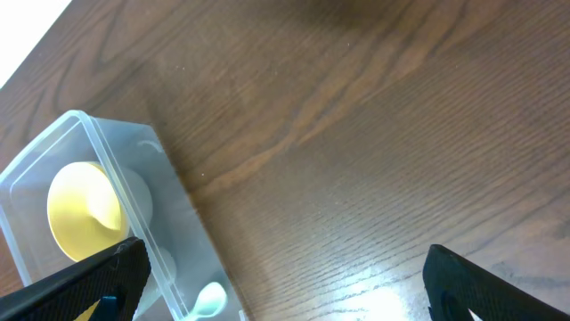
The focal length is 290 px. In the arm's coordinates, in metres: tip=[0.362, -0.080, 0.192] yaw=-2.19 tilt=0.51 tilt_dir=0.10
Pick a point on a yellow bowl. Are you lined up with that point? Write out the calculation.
Yellow bowl: pixel (84, 206)
Going straight down, the gripper lands at: (353, 185)
Error right in the image: about -0.309 m
Error up in the image: about -0.037 m
Image right, in the arm's axes = (cos(yaw), sin(yaw)) = (cos(-2.19), sin(-2.19)) = (-0.580, -0.814)
Image up, in the arm's axes = (-sin(yaw), cos(yaw)) = (0.814, -0.580)
Move = error right * image right + error up * image up = -0.309 * (-0.580, -0.814) + (-0.037) * (0.814, -0.580) = (0.149, 0.273) m
New position = tip + move = (0.362, -0.080) + (0.149, 0.273) = (0.511, 0.193) m
Distance to move = sqrt(0.149^2 + 0.273^2) = 0.311 m
Lined up (within 0.02 m)? 0.311 >= 0.02, so no
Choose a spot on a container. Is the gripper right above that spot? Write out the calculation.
Container: pixel (139, 154)
Going straight down, the gripper lands at: (353, 185)
Error right in the image: about -0.260 m
Error up in the image: about 0.024 m
Image right, in the arm's axes = (cos(yaw), sin(yaw)) = (cos(-2.19), sin(-2.19)) = (-0.580, -0.814)
Image up, in the arm's axes = (-sin(yaw), cos(yaw)) = (0.814, -0.580)
Move = error right * image right + error up * image up = -0.260 * (-0.580, -0.814) + 0.024 * (0.814, -0.580) = (0.170, 0.198) m
New position = tip + move = (0.362, -0.080) + (0.170, 0.198) = (0.532, 0.118) m
Distance to move = sqrt(0.170^2 + 0.198^2) = 0.261 m
Lined up (within 0.02 m)? 0.261 >= 0.02, so no
